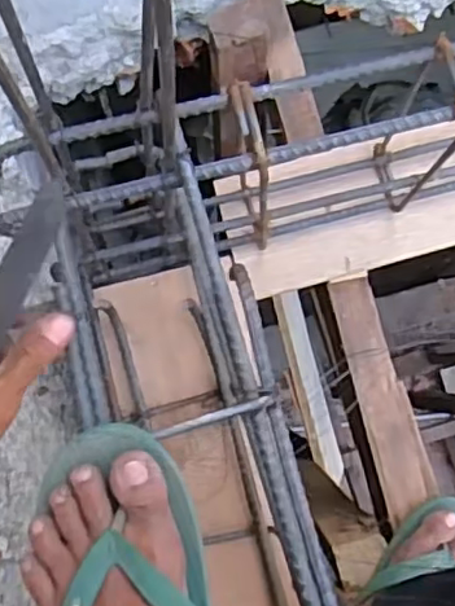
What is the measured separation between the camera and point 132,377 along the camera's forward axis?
0.865 meters

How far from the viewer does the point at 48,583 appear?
487 millimetres

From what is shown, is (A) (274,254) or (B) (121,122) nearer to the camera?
(B) (121,122)

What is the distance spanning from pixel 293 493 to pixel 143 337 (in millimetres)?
403

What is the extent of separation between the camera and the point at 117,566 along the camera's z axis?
0.472 metres

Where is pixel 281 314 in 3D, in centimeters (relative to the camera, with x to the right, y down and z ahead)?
(11.6, 2.1, 163.0)

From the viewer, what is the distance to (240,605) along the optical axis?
85.8 centimetres

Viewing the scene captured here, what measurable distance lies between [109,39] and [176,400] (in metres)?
0.505

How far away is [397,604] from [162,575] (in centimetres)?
33.0

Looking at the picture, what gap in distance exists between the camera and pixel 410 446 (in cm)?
90.7

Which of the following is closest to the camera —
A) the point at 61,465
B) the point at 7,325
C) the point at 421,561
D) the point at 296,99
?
the point at 7,325

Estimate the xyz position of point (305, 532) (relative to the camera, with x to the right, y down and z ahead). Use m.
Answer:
(0.052, 0.152, 0.526)

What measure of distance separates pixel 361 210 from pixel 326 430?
2.784 ft

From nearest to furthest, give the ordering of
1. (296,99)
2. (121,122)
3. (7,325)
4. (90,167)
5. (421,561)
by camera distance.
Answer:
(7,325) < (121,122) < (90,167) < (421,561) < (296,99)

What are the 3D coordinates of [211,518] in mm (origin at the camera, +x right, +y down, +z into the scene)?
(-18, 238, 873)

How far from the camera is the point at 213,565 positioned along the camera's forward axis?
0.872 meters

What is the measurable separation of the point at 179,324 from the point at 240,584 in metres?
0.292

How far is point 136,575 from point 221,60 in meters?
0.590

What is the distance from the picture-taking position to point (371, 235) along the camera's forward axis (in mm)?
899

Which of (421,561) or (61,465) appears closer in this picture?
(61,465)

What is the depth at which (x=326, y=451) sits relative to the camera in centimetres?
164.0

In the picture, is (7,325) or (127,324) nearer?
(7,325)

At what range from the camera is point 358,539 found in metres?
0.904
